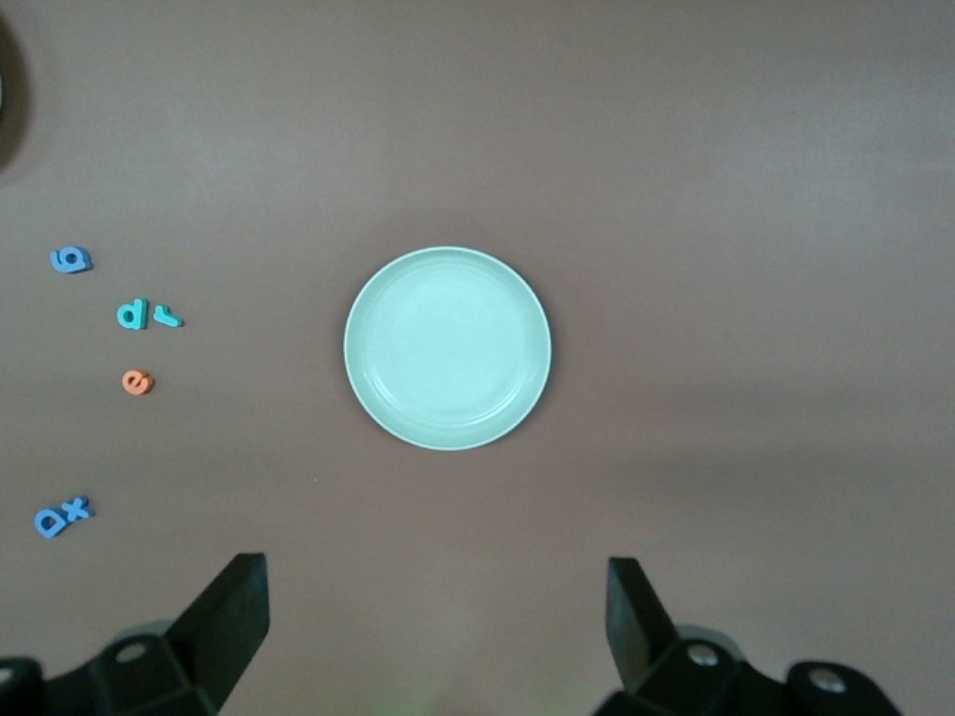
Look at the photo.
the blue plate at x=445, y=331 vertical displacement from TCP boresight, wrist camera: Up: 40 mm.
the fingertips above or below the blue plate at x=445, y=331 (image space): Below.
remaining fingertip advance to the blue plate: 414 mm.
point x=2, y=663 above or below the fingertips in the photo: Below.
